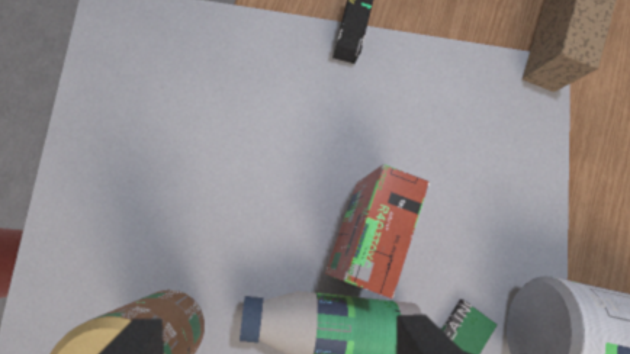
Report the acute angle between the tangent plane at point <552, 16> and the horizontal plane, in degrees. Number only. 90
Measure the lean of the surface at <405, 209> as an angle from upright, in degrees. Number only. 90
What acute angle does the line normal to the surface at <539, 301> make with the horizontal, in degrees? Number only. 0
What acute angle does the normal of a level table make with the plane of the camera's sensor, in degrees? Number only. 77
